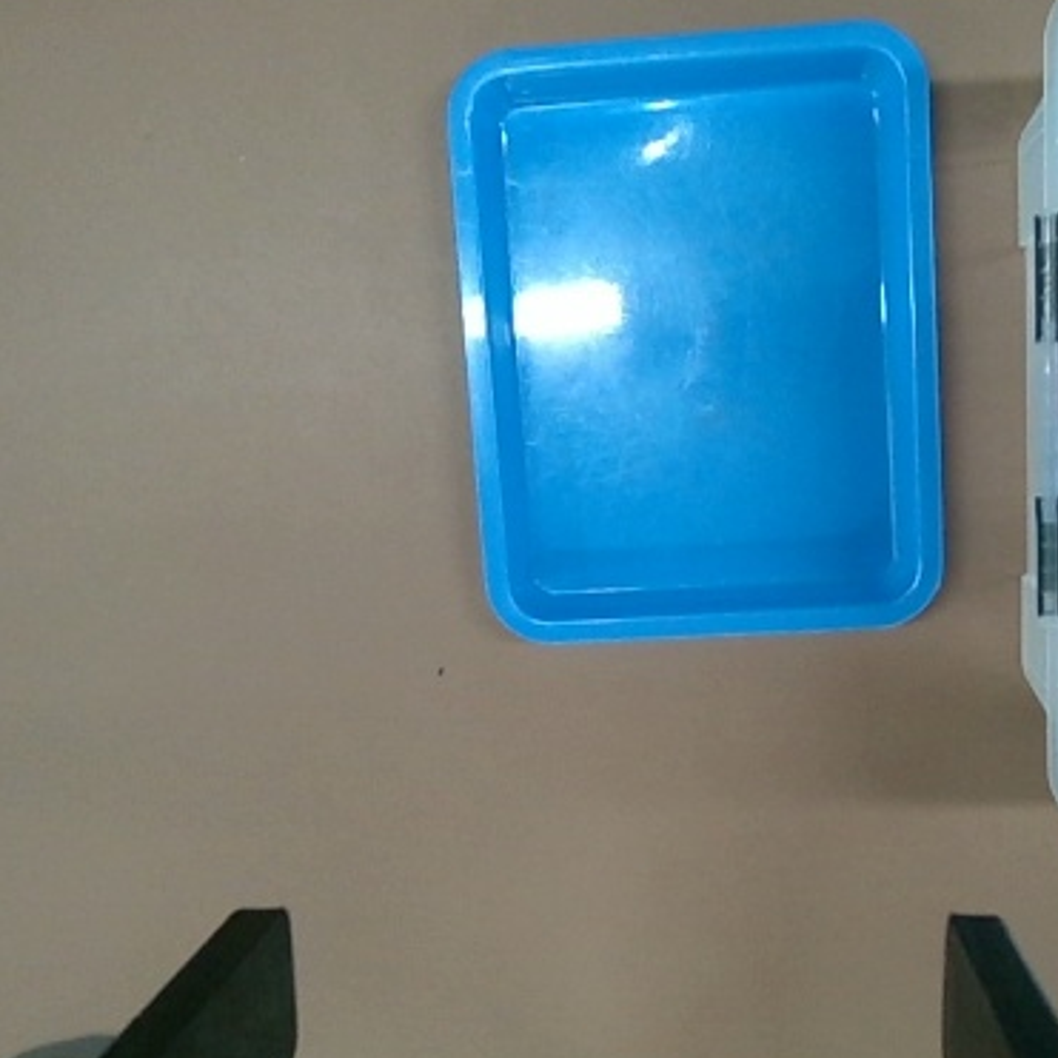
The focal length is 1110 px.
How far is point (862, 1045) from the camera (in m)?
0.704
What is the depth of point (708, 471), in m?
0.655
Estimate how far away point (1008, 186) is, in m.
0.624
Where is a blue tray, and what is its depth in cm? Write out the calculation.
Location: (694, 215)
Opposite edges: (684, 38), (717, 630)
Size in pixels = sqrt((717 - 684)^2 + (630 - 38)^2) = 593 px
Physical size ≈ 32.7 cm
Depth = focal length * physical size / size in pixels = 1110 * 32.7 / 593 = 61.2 cm
